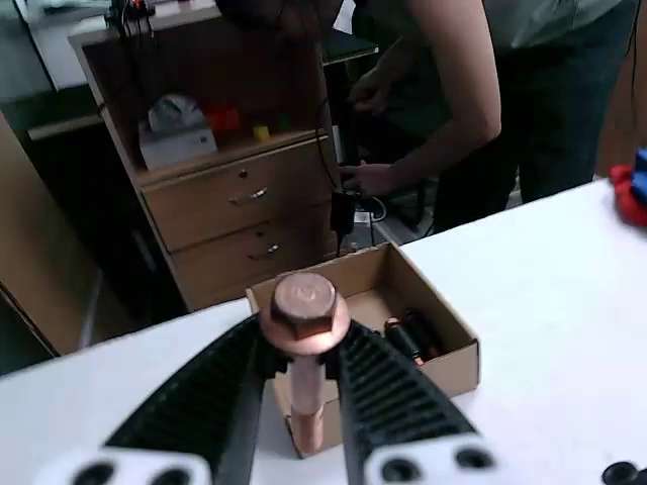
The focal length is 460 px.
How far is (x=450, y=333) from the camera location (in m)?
0.364

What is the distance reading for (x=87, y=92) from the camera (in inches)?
66.85

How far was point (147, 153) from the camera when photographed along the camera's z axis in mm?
1147

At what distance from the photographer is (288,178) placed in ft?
4.004

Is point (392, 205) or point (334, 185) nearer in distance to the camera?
point (334, 185)

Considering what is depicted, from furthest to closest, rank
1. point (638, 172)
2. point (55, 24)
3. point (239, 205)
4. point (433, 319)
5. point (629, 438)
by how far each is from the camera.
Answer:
point (55, 24)
point (239, 205)
point (638, 172)
point (433, 319)
point (629, 438)

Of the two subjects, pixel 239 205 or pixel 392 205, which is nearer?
pixel 239 205

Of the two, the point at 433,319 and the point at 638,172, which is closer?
the point at 433,319

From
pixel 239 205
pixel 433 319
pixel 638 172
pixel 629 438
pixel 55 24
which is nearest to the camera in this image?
pixel 629 438

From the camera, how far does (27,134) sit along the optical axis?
1409 millimetres

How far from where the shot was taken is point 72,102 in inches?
62.96

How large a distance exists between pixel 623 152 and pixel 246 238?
1530 mm

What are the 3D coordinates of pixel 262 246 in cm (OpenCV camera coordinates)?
(-17.6, 1.1, 130.3)

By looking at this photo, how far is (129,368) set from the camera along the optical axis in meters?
0.441

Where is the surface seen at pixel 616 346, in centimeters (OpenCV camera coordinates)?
(23.1, 8.2, 36.2)

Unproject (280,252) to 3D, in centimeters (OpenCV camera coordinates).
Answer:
(-12.7, 2.9, 133.4)

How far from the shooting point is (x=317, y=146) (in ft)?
3.943

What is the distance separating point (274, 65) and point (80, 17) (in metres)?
0.880

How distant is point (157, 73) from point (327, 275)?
1041mm

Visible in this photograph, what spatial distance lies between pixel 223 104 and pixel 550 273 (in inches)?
44.19

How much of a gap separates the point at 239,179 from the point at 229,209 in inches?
3.50

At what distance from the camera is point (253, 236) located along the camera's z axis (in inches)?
50.28

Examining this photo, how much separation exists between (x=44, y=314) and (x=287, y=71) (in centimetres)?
90.6
